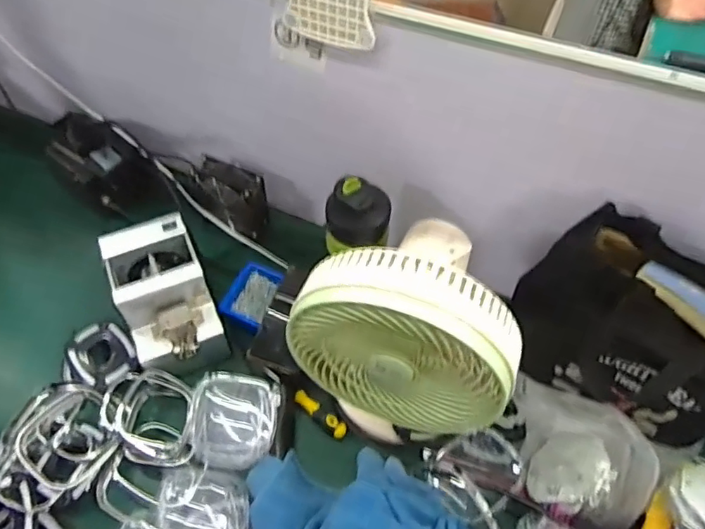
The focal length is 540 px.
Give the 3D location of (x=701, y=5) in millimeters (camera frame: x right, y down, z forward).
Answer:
(743, -553, 1275)

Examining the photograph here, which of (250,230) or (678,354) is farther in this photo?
(250,230)

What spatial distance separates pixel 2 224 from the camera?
3.377 ft

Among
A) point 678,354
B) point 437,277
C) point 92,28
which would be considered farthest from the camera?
point 92,28

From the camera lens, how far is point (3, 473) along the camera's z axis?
0.652 meters

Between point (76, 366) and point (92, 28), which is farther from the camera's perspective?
point (92, 28)

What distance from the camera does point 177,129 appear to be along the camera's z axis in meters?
1.359

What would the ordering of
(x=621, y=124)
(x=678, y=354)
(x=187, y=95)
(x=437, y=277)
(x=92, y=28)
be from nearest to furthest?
(x=437, y=277)
(x=678, y=354)
(x=621, y=124)
(x=92, y=28)
(x=187, y=95)

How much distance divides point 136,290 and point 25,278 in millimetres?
542

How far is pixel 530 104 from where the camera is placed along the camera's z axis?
0.894 m

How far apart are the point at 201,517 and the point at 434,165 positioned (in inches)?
26.35

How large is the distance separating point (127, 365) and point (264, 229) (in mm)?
336

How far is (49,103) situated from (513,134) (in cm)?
90.5

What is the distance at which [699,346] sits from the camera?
0.576 meters

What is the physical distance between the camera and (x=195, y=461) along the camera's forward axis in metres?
0.681

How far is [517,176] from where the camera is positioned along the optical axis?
0.908 meters

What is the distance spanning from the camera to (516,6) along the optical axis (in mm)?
1687

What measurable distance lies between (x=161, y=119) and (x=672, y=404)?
1.203 m

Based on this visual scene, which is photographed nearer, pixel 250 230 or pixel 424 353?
pixel 424 353

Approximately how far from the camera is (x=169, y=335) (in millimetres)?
712

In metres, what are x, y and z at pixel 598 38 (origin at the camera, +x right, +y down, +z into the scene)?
(0.565, -0.522, 1.351)

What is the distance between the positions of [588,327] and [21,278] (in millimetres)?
1057

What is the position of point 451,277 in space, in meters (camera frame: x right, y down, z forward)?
(0.084, 0.013, 0.477)
